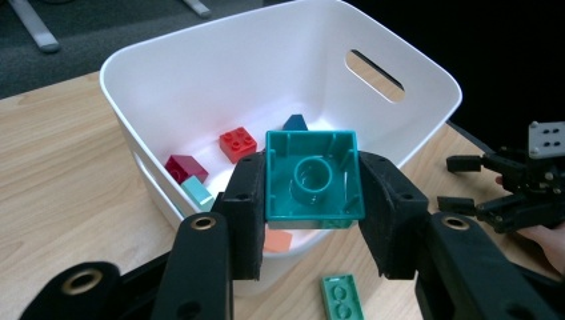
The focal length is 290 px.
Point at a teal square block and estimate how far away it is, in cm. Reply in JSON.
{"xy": [313, 179], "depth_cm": 10.6}
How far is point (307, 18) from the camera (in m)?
0.31
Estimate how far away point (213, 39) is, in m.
0.24
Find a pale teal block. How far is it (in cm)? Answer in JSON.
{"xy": [199, 192], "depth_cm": 26.7}
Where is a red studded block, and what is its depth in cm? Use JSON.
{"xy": [239, 143], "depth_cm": 32.0}
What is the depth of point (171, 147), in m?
0.29
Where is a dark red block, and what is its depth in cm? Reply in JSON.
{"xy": [185, 166], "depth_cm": 28.3}
